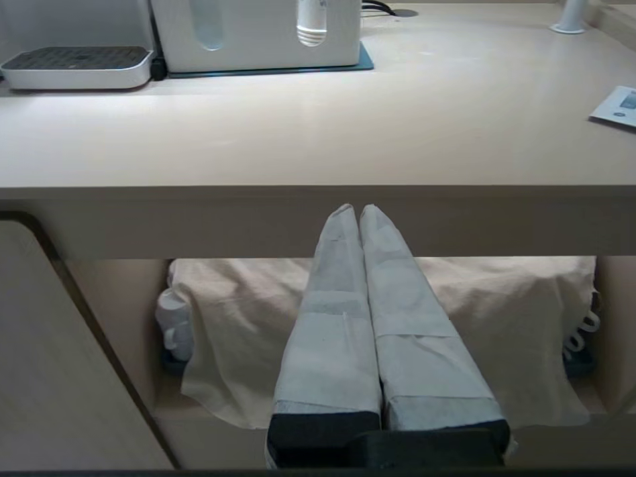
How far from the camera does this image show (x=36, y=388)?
663 mm

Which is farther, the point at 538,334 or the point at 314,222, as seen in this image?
the point at 538,334

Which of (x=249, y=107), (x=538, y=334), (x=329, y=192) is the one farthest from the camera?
(x=538, y=334)

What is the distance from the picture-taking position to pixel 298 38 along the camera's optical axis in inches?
24.00

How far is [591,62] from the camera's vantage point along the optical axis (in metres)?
0.67

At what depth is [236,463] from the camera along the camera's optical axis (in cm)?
86.4

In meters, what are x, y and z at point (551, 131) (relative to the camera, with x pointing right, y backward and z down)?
(0.267, -0.497, -0.122)

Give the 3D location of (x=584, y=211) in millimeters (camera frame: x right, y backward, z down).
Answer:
(269, -438, -27)

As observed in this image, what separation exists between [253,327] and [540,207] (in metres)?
0.49

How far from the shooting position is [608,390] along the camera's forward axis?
29.81 inches

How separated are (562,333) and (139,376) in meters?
0.71

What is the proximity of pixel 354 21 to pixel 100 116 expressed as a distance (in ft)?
1.16

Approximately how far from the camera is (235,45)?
1.996ft

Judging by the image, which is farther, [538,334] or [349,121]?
[538,334]

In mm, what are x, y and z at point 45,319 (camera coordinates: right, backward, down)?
(-343, -546, 101)

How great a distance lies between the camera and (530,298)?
705mm

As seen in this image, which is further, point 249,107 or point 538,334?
point 538,334

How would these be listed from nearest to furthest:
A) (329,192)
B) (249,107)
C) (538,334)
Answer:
(329,192)
(249,107)
(538,334)

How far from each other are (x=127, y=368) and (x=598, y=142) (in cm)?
69.8

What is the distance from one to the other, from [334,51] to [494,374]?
58.6 centimetres

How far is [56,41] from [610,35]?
2.957 ft

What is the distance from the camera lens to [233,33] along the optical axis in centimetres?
59.8

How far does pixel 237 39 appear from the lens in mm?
603
